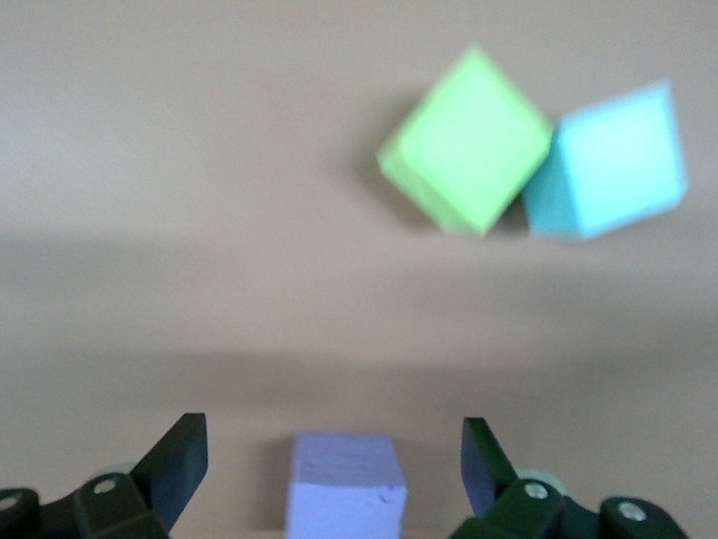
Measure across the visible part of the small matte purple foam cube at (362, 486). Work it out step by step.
Real size ≈ 6.1 cm
Edges: (290, 486), (406, 486)
Apparent size = 406 - 290 = 116 px
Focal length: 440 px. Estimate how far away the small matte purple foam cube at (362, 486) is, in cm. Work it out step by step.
Distance = focal length · real size / apparent size = 440 · 6.1 / 116 = 23.1 cm
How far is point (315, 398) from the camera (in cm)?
27.5
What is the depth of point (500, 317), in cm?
28.2
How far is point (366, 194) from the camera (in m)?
0.26
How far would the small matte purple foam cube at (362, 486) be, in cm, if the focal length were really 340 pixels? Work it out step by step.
Distance = focal length · real size / apparent size = 340 · 6.1 / 116 = 17.9 cm
